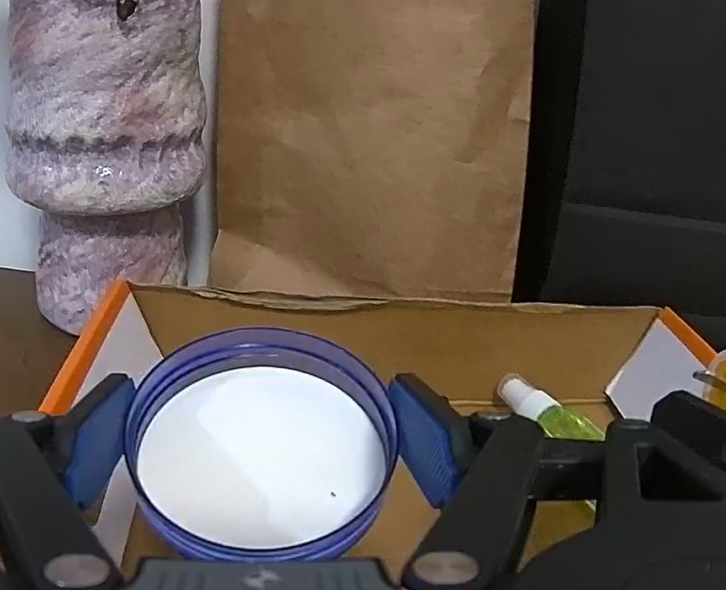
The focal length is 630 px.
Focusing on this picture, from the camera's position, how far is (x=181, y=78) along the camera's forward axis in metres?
0.34

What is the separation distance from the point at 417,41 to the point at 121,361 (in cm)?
25.1

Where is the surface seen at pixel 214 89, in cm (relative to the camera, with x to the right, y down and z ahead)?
(-10.1, -14.2, 40.9)

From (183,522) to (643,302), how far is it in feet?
1.10

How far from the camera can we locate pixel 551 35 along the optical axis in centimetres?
36.7

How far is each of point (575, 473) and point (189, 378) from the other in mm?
92

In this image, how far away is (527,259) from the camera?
16.04 inches

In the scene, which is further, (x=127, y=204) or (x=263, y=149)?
(x=263, y=149)

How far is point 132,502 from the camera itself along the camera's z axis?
0.849 feet

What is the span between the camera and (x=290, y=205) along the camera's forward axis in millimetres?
406

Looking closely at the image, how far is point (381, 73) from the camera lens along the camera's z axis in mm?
369

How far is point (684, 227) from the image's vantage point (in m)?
0.36

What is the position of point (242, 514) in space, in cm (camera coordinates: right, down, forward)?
(-2.4, 4.7, 12.6)

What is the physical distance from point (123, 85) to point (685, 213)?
0.34 m

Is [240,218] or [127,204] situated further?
[240,218]

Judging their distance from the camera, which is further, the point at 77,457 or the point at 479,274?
the point at 479,274

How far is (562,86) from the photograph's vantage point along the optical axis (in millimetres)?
348
